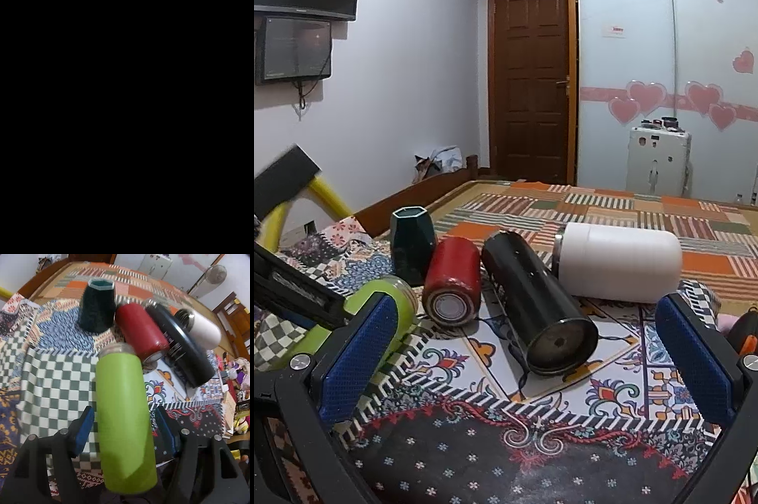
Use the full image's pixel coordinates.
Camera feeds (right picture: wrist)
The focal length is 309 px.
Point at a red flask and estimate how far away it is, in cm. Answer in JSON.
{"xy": [454, 282], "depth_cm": 27.6}
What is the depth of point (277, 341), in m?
0.228
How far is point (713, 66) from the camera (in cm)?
166.2
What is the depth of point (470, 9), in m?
2.403
